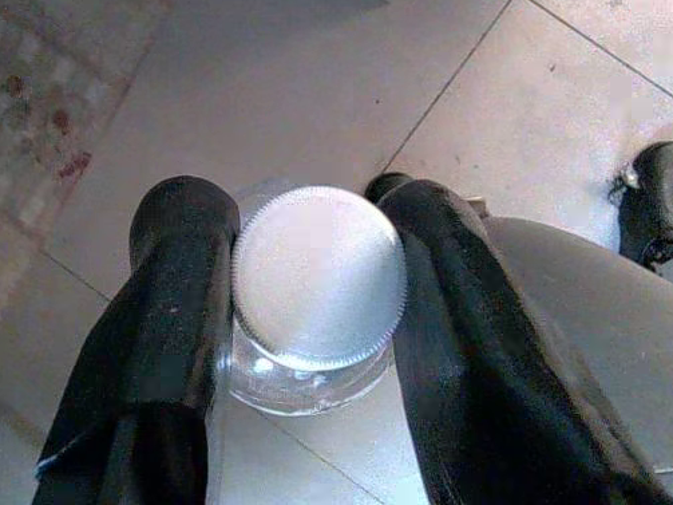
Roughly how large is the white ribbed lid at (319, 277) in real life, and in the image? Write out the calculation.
Physical span ≈ 2.7 cm
Opposite edges: (319, 186), (319, 370)
Span in pixels = 370 - 186 = 184 px
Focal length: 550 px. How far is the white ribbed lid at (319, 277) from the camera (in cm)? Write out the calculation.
Depth = focal length · physical span / span in pixels = 550 · 2.7 / 184 = 8.1 cm
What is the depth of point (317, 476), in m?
0.686
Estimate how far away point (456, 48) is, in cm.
60.8
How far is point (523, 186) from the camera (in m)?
0.612
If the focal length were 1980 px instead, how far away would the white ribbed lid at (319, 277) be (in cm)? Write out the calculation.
Depth = focal length · physical span / span in pixels = 1980 · 2.7 / 184 = 29.1 cm
